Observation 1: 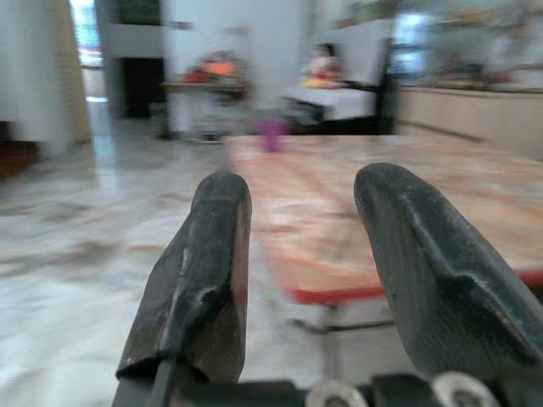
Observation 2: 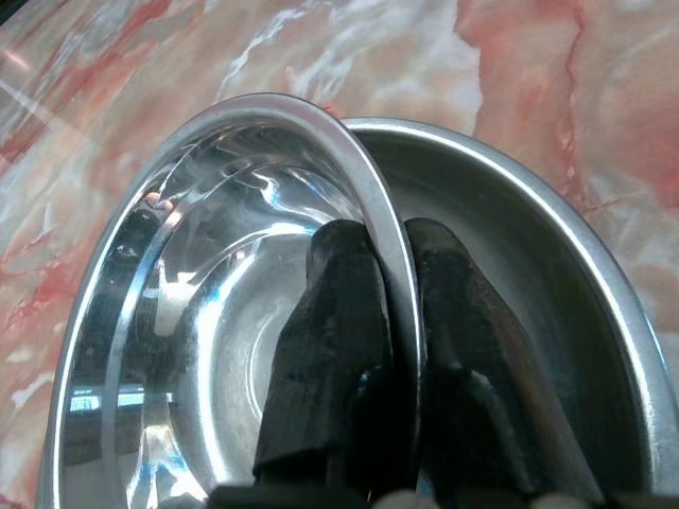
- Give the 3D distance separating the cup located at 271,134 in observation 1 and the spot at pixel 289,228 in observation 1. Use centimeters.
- 47.7 cm.
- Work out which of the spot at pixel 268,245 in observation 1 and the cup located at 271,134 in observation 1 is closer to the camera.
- The spot at pixel 268,245 in observation 1.
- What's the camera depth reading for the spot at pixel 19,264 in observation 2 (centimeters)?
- 29.6 cm.
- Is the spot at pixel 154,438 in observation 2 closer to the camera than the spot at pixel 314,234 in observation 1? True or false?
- True.
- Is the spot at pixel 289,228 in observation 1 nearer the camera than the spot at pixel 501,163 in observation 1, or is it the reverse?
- The spot at pixel 289,228 in observation 1.
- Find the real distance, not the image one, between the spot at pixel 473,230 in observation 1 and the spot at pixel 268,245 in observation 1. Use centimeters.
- 36.9 cm.
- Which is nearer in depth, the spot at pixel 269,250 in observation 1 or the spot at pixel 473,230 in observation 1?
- The spot at pixel 473,230 in observation 1.
